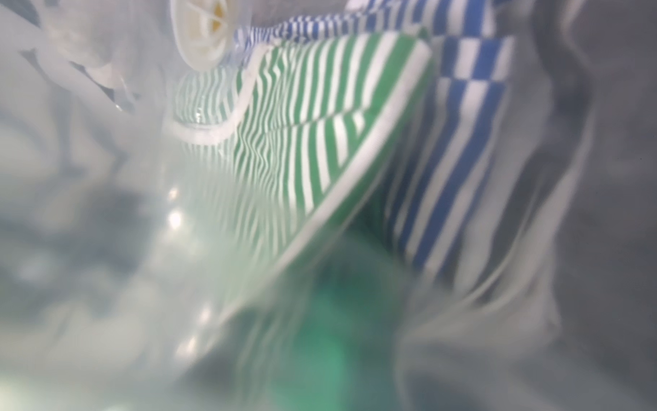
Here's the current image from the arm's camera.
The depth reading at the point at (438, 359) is 10.0 cm.
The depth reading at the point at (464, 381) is 9.7 cm.
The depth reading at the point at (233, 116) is 15.1 cm.
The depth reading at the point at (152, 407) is 17.0 cm.
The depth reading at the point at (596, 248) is 7.7 cm.
